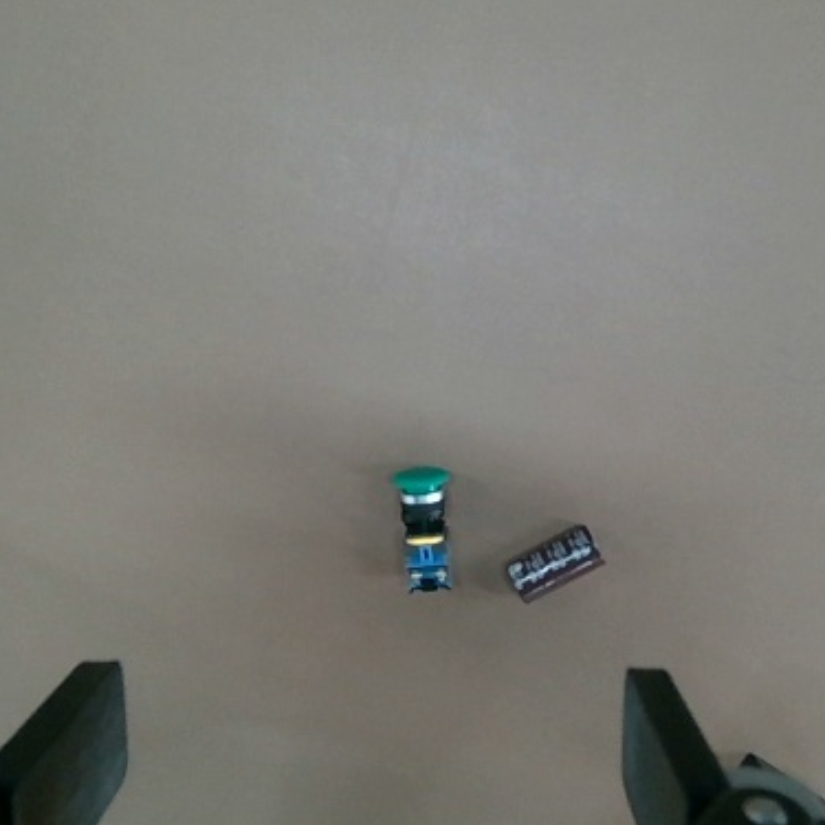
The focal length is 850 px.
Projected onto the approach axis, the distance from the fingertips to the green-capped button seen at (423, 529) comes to thirty-nine centimetres.
